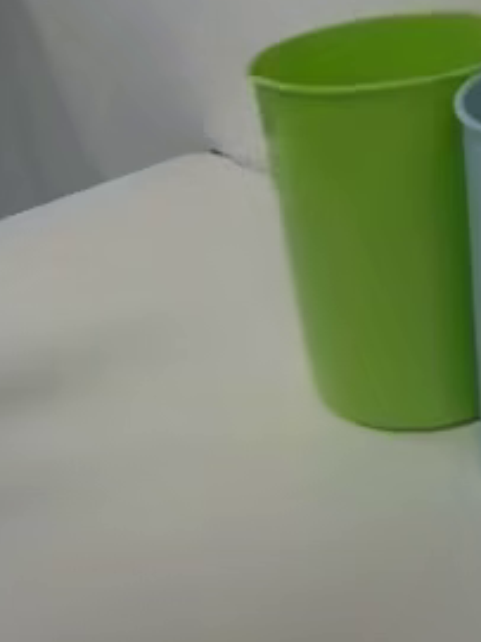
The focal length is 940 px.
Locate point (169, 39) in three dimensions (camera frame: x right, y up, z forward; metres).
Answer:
(-0.079, 0.318, 1.087)

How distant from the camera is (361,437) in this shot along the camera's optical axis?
58.7 cm

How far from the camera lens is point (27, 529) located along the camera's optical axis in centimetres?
56.5

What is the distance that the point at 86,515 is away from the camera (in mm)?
567

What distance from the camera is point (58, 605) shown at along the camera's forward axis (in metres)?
0.50

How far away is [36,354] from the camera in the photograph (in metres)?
0.75

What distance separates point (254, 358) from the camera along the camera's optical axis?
0.69m

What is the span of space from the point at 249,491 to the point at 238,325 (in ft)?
0.67

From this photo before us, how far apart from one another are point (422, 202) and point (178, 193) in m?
0.53

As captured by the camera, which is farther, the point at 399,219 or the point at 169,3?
the point at 169,3

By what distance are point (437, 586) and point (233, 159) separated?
0.68 m

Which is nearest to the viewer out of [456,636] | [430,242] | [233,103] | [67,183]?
[456,636]

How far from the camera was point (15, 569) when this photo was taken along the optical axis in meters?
0.53

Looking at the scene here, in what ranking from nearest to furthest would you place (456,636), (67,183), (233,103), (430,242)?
(456,636)
(430,242)
(233,103)
(67,183)

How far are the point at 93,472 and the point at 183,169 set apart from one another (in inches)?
21.14

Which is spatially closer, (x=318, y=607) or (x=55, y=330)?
(x=318, y=607)

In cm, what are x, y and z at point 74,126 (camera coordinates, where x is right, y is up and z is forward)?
(-24.7, 29.0, 144.6)

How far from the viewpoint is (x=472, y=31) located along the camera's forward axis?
57.4 centimetres

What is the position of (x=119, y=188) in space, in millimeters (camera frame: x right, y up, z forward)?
(-131, 144, 1045)

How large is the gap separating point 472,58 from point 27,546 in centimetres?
40.0

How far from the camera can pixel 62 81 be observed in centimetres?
141.1

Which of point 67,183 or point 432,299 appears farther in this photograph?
point 67,183

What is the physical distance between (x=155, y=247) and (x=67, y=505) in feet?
1.19
